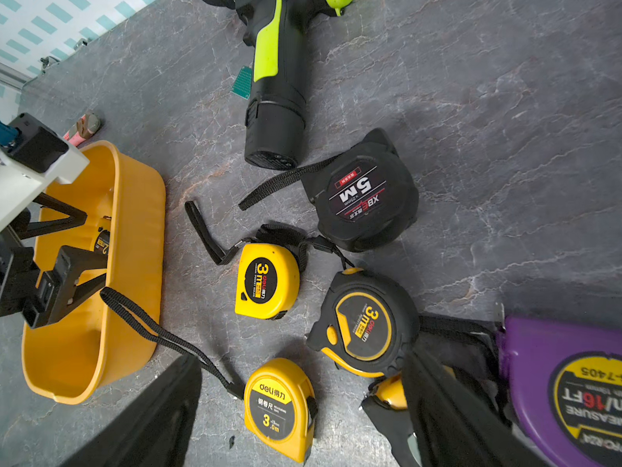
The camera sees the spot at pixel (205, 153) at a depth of 300 millimetres.
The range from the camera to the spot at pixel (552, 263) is 163 millimetres.
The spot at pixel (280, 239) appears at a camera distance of 243 millimetres.
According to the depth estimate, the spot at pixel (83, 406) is 335 millimetres from the camera.
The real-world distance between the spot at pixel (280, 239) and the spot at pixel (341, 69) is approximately 156 millimetres.
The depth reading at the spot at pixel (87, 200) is 340 millimetres.
